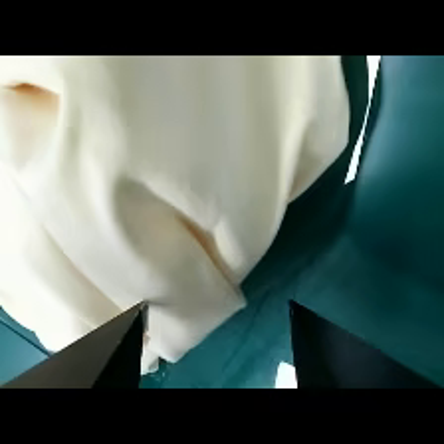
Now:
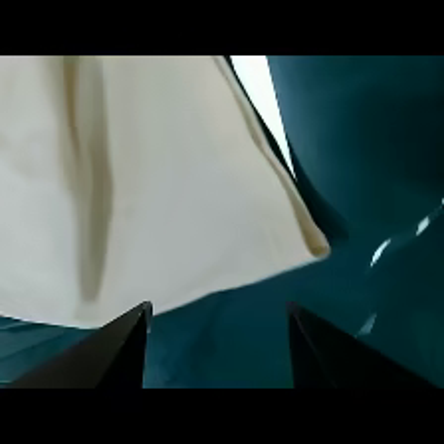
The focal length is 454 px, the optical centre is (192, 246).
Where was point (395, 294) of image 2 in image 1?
out of view
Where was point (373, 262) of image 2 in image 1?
out of view
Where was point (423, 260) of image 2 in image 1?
out of view
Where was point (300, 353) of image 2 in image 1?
on the gripper
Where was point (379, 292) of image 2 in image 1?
out of view
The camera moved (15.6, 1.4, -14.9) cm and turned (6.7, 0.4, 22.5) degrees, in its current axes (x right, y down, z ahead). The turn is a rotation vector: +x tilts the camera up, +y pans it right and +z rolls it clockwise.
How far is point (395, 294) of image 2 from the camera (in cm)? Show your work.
Match in image 1: out of view, so can't triangulate
Depth ≈ 23.1 cm
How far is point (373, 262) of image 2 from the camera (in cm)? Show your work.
Match in image 1: out of view, so can't triangulate
Depth ≈ 22.8 cm
